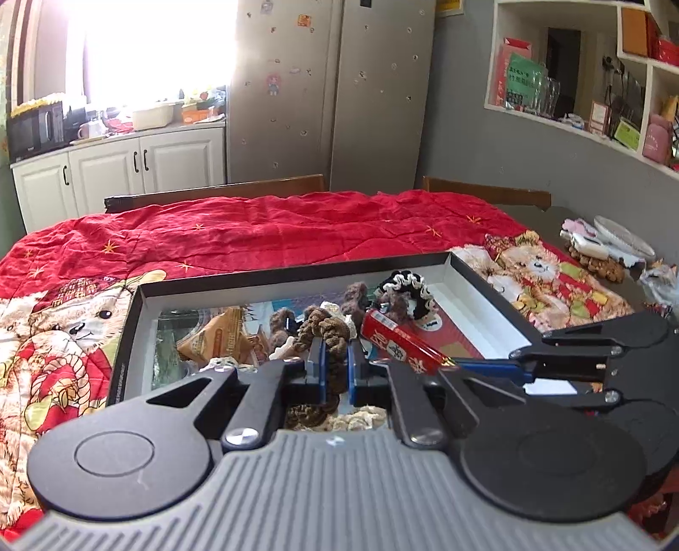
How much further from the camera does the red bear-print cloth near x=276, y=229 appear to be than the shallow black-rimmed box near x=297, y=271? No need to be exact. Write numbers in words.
thirteen centimetres
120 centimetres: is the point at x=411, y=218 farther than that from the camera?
no
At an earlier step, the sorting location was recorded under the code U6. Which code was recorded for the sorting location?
The recorded code was U6.
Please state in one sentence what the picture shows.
The picture shows a black gripper in front of a shallow, dark-rimmed box of fuzzy hair ties and small packages on a table covered with a red patterned cloth.
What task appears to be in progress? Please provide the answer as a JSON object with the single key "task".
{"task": "handling or sorting small items in a shallow box with a gripper"}
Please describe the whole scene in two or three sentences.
In an indoor room, a black gripper faces an open box of assorted small items on a table draped with a red cloth bearing cartoon animal prints. Behind the table are a large grey refrigerator and white cabinets beneath a bright window. White shelves holding various household items are mounted on the grey wall at the right.
